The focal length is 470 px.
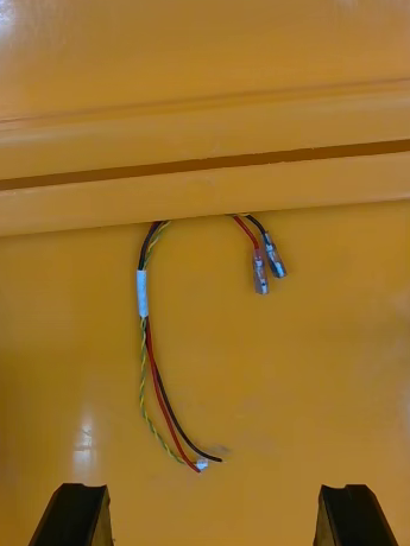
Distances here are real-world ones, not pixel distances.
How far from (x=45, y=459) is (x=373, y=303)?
0.651 feet

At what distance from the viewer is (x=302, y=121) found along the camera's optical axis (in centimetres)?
14.2

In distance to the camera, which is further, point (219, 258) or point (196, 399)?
point (196, 399)

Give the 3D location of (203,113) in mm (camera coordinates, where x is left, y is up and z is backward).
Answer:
(0, 49, -142)

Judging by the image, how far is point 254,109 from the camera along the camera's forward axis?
0.142m

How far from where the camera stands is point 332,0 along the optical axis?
0.187 m

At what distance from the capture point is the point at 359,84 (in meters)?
0.197

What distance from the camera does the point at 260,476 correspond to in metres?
0.265

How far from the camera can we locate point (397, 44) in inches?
7.57

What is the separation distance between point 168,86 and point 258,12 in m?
0.047

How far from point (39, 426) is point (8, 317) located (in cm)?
6.6

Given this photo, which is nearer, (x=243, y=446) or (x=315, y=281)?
(x=315, y=281)

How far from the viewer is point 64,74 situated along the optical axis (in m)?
0.199

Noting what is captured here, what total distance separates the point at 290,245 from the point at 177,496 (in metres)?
0.162

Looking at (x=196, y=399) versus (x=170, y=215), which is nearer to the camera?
(x=170, y=215)

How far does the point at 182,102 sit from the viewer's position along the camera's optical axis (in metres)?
0.201

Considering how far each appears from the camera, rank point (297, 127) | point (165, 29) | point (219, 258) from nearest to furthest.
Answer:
point (297, 127) → point (165, 29) → point (219, 258)

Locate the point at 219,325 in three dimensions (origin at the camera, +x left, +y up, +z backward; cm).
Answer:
(-0.7, -2.7, -23.6)

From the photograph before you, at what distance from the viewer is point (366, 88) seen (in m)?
0.196

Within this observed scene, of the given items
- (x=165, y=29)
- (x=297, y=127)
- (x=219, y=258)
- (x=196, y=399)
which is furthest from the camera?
(x=196, y=399)

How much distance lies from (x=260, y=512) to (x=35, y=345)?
0.161 metres

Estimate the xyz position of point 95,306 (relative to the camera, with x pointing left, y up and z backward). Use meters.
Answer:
(0.054, -0.017, -0.234)

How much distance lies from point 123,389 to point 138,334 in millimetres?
34
